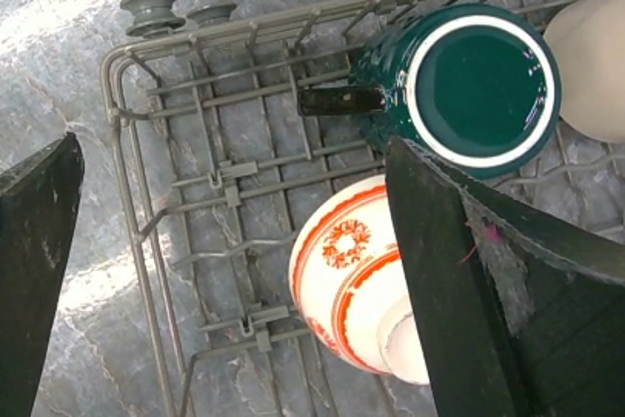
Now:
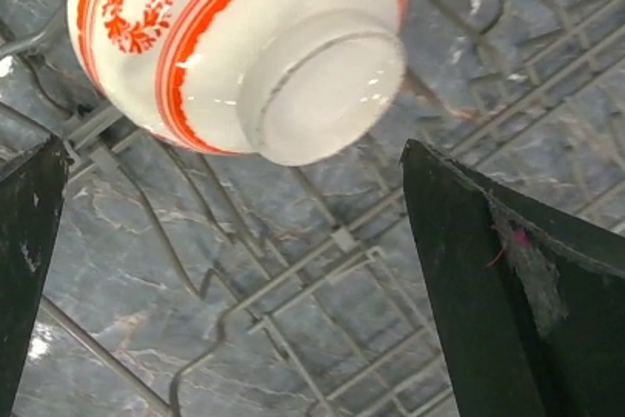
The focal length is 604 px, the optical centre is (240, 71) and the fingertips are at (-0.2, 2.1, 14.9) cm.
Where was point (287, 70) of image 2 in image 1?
[404, 314]
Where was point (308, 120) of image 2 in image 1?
[413, 352]
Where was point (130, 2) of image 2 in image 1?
[342, 240]
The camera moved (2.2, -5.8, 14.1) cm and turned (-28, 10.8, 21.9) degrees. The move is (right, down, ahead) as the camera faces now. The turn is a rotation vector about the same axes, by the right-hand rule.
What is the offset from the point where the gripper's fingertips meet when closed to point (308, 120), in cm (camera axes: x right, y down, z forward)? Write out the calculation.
Same point in image 1: (413, 352)
Lens distortion: small
Corrected for the turn = (413, 352) rotated by (28, -10.8, -21.9) degrees = (316, -13)
Parallax in y = -13 - 120 = -133 px
Pixels from centre = -13 - 71 = -84 px
Depth = (focal length × move down - pixels from centre × move ahead) / parallax = (604 × (-5.8) - (-84) × 14.1) / (-133) = (-3503.2 - (-1184.4)) / (-133) = -2318.8 / (-133) = 17.4 cm
Right of the camera = (x - centre x) × depth / focal length = (308 - 240) × 17.4 / 604 = 2.0 cm
Down from the camera = (y - centre y) × depth / focal length = (120 - 71) × 17.4 / 604 = 1.4 cm
From the fingertips = (right, down, depth) - fingertips = (2.0, 1.4, 17.4) - (-0.2, 2.1, 14.9) = (2.2, -0.7, 2.5) cm
Between the fingers? no
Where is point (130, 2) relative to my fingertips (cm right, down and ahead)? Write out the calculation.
Same point in image 1: (342, 240)
Lens distortion: small
Corrected for the turn = (342, 240) rotated by (28, -10.8, -21.9) degrees = (225, -83)
Parallax in x = 225 - 130 = 95 px
Pixels from centre = 225 - 240 = -15 px
Depth = (focal length × move right - pixels from centre × move ahead) / parallax = (604 × 2.2 - (-15) × 14.1) / 95 = (1328.8 - (-211.5)) / 95 = 1540.3 / 95 = 16.2 cm
Right of the camera = (x - centre x) × depth / focal length = (130 - 240) × 16.2 / 604 = -3.0 cm
Down from the camera = (y - centre y) × depth / focal length = (2 - 71) × 16.2 / 604 = -1.9 cm
From the fingertips = (right, down, depth) - fingertips = (-3.0, -1.9, 16.2) - (-0.2, 2.1, 14.9) = (-2.8, -4.0, 1.3) cm
Between the fingers? no
